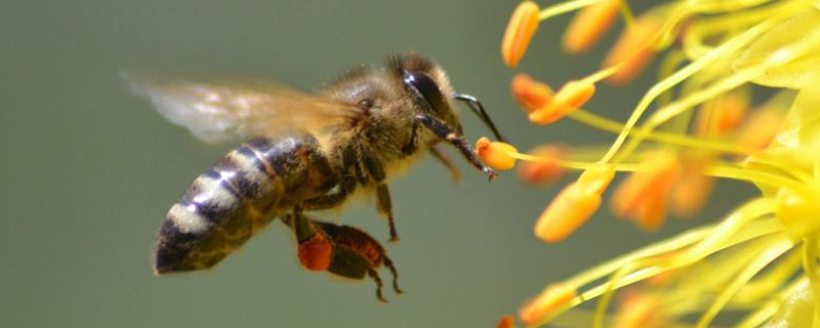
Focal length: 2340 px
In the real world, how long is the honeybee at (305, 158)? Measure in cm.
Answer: Around 1.2 cm long.
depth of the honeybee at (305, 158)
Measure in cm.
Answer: 8.3 cm from the camera.
